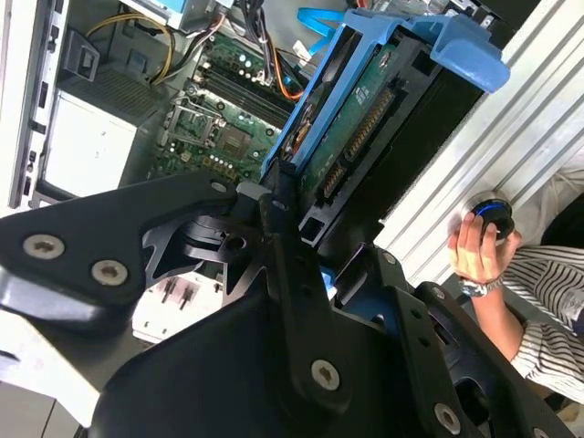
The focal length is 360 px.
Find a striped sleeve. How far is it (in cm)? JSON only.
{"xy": [550, 356], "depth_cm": 72.1}
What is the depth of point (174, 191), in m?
0.098
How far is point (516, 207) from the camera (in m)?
0.582
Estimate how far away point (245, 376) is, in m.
0.065
